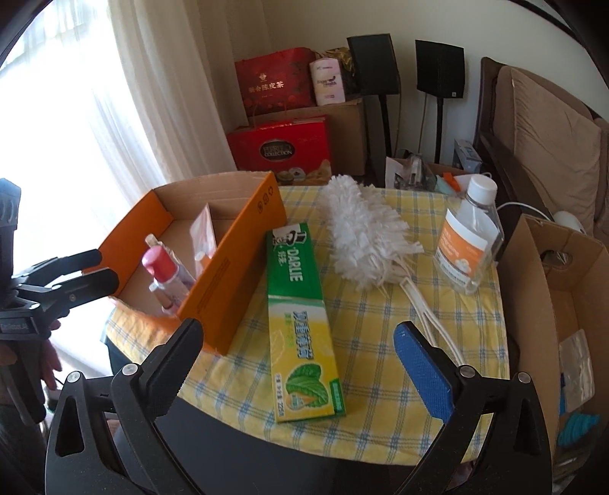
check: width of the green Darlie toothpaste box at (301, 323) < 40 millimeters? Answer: No.
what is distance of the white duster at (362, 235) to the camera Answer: It's about 251 millimeters away.
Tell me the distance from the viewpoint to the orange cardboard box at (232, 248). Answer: Approximately 244 millimeters.
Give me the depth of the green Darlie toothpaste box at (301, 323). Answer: Estimated at 204 millimeters.
